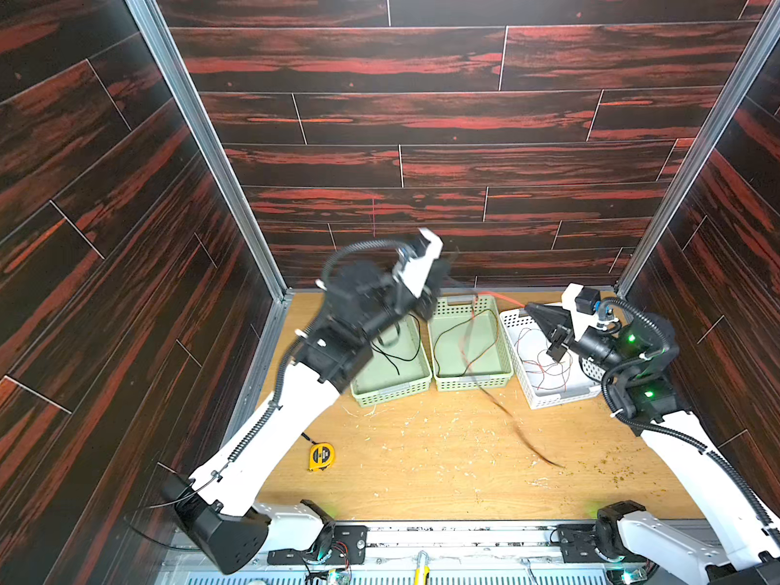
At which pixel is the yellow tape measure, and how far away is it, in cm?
(321, 455), 85.9 cm
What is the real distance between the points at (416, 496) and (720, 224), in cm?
94.2
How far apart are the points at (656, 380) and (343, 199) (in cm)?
83.8
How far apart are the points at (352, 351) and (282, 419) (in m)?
0.117
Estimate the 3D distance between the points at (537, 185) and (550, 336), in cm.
50.3
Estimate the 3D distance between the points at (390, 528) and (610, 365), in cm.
57.8
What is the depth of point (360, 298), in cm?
44.4
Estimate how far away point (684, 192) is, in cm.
94.6
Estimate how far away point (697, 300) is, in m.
0.908
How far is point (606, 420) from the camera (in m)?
0.933
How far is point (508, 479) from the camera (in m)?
0.841
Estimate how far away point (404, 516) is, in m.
0.793
